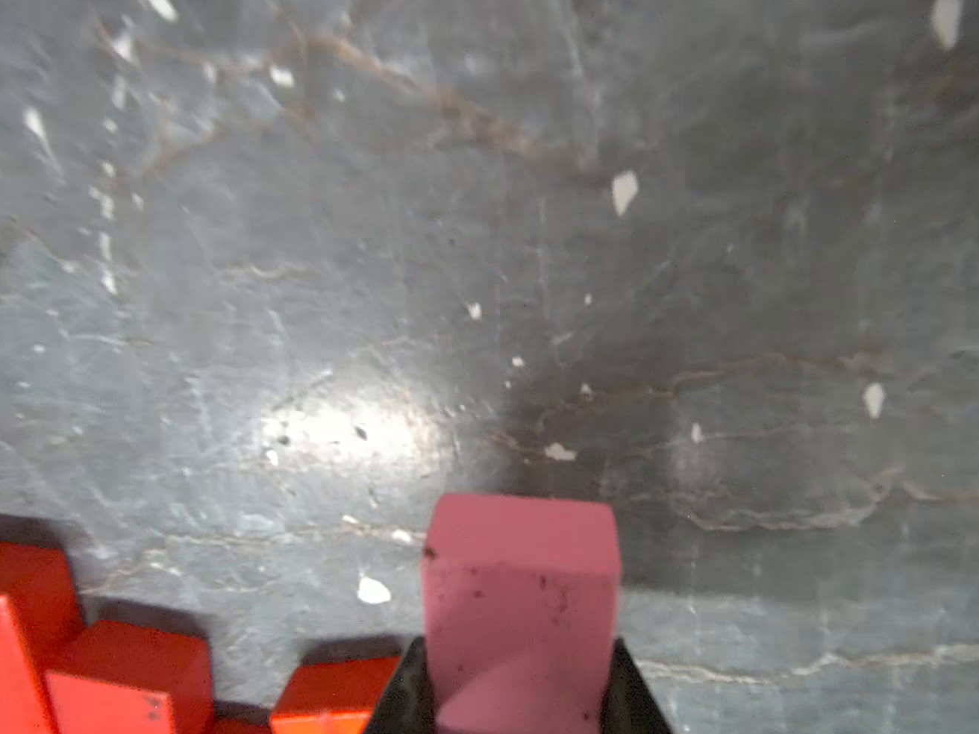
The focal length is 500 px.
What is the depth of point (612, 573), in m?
0.07
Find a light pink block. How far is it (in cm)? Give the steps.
Location: (521, 594)
Edges: (427, 658), (612, 658)
Apparent size = 612 - 427 = 185 px
Actual size ~ 3.0 cm
Distance = focal length * actual size / apparent size = 500 * 3.0 / 185 = 8.1 cm
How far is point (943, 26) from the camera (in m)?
0.07
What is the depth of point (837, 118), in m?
0.08
